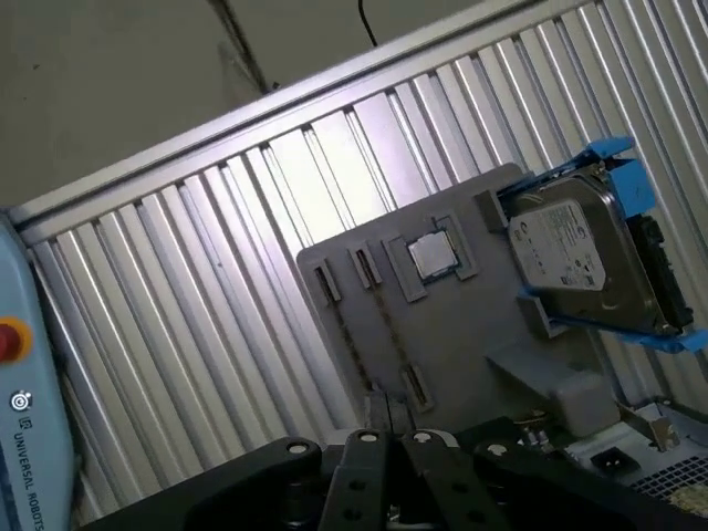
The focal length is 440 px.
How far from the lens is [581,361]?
375 millimetres

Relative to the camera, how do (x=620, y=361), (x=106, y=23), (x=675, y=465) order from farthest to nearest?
(x=106, y=23), (x=620, y=361), (x=675, y=465)

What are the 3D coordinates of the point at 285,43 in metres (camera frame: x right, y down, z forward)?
(-0.169, -0.558, 1.067)

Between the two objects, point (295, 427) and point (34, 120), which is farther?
point (34, 120)

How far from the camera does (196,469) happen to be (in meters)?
0.366

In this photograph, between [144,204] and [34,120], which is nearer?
[144,204]

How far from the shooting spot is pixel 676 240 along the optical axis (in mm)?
380

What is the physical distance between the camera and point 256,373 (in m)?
0.377

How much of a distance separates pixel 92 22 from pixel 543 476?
4.424ft

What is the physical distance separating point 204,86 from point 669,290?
1.103 m

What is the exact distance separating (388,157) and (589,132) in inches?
6.94

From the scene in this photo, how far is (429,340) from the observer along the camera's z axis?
36.9 cm

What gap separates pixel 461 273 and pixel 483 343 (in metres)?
0.064

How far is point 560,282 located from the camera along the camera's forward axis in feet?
1.010

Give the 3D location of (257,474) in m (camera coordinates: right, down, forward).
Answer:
(-0.021, 0.044, 0.094)

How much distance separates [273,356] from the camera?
0.377m

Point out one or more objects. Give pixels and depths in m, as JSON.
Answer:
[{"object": "ram", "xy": [389, 326], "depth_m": 0.368}]

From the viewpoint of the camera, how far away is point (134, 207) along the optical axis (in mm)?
374
